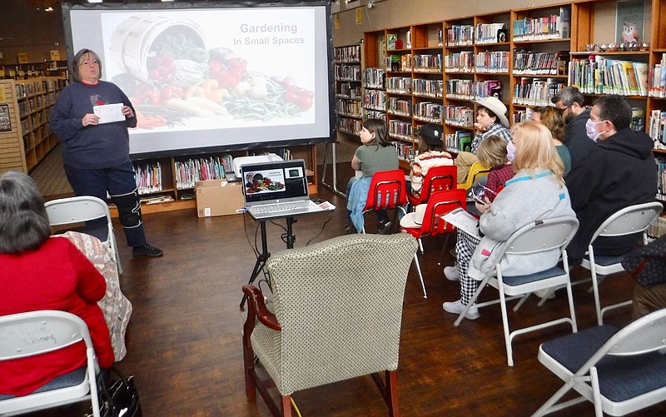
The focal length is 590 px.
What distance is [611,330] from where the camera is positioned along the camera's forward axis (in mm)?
2344

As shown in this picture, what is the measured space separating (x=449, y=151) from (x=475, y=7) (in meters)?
1.84

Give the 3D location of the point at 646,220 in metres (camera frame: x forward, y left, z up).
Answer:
(3.26, -1.73, -0.07)

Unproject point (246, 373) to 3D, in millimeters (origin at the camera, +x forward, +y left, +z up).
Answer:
(2873, 425, -805)

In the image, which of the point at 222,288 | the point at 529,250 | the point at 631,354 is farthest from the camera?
the point at 222,288

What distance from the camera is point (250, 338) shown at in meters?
2.65

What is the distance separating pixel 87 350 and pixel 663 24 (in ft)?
15.9

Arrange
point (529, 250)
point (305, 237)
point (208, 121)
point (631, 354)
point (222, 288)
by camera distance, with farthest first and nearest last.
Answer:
point (208, 121), point (305, 237), point (222, 288), point (529, 250), point (631, 354)

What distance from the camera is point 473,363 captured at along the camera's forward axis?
3.14 m

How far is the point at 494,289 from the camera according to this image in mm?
4102

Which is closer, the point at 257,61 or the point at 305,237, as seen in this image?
the point at 305,237

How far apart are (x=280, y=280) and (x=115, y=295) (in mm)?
1157

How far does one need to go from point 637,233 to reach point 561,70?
294 cm

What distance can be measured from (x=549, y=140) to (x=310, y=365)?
175 cm

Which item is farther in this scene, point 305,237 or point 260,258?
point 305,237

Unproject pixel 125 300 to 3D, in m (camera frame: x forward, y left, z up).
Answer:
(3.01, 1.06, -0.47)

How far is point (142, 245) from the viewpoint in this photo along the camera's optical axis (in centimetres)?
519

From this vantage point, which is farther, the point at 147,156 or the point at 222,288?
the point at 147,156

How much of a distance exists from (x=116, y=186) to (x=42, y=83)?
29.2 ft

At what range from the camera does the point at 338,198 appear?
717 centimetres

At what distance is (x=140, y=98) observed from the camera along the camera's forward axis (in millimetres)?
6281

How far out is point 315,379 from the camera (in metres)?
2.30

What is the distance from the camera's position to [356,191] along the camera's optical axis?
4855 mm
